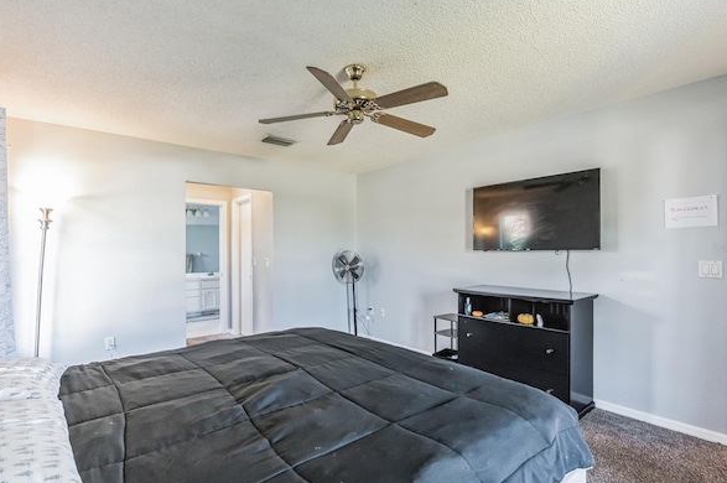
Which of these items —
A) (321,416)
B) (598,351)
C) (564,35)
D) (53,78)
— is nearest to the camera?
(321,416)

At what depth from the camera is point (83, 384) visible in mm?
1521

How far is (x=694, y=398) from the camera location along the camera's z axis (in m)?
2.46

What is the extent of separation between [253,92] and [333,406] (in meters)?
2.21

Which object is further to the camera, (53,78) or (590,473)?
(53,78)

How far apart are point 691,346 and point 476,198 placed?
1.98 metres

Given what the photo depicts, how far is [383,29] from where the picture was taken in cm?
190

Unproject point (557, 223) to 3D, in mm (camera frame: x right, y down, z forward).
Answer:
(1598, -146, 3029)

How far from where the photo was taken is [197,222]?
7.24 metres

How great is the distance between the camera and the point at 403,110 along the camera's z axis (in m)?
2.94

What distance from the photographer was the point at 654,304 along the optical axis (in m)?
2.66

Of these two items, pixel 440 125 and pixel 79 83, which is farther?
pixel 440 125

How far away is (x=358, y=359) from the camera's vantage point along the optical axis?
1.84 m

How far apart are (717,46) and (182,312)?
4.67 metres

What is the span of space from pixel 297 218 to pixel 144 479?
4005 millimetres

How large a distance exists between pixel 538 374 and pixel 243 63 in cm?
297

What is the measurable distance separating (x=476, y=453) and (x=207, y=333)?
17.2 ft

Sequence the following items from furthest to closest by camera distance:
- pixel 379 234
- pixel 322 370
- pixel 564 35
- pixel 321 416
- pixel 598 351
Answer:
1. pixel 379 234
2. pixel 598 351
3. pixel 564 35
4. pixel 322 370
5. pixel 321 416

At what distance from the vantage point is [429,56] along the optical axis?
2163mm

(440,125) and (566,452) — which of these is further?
(440,125)

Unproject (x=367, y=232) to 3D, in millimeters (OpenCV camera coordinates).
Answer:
(50, -128, 5179)

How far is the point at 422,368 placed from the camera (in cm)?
171

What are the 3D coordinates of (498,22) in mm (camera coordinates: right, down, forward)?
(678, -1098, 1866)
